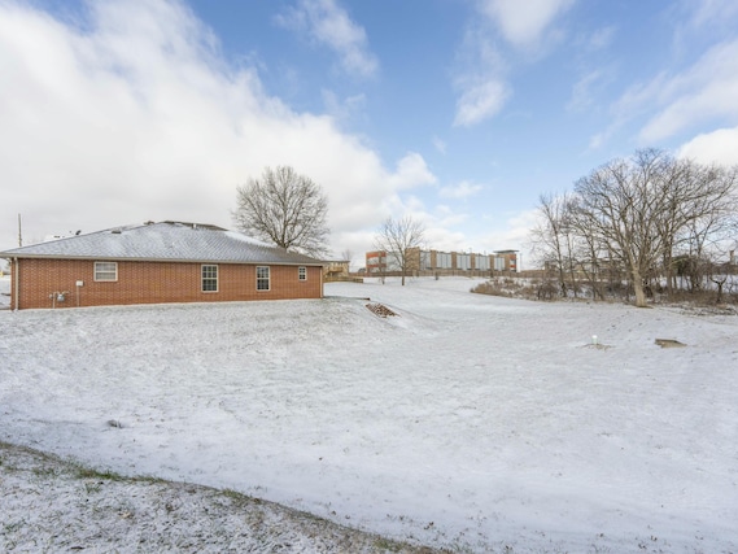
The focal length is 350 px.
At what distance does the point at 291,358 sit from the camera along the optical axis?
11.2 meters

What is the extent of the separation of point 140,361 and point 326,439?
279 inches

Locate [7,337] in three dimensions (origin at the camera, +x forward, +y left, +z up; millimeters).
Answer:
(10115, 10874, -1830)

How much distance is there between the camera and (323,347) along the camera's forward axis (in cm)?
1270

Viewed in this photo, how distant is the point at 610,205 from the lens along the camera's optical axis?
24763 mm

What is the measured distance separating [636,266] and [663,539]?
25.5 meters

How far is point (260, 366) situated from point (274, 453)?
5348 mm

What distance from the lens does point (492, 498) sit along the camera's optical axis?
169 inches

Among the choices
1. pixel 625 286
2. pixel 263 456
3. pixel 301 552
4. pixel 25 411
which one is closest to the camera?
pixel 301 552

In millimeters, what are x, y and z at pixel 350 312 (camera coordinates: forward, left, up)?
(17293, 954, -1751)

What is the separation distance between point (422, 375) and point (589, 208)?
23.4 metres

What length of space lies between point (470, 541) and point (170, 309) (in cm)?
1538

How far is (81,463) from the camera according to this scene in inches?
162

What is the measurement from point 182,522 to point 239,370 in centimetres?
748

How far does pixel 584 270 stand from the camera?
31.3m

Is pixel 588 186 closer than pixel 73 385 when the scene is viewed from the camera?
No

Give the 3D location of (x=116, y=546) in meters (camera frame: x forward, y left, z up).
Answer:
(2.37, 1.77, -1.88)

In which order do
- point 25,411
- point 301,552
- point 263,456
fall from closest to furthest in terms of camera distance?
point 301,552 → point 263,456 → point 25,411

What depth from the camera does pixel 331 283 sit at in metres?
40.9

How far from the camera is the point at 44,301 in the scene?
14.0m

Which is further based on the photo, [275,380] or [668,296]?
[668,296]

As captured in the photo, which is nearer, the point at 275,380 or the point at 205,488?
the point at 205,488

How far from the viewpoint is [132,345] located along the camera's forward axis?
35.4 feet
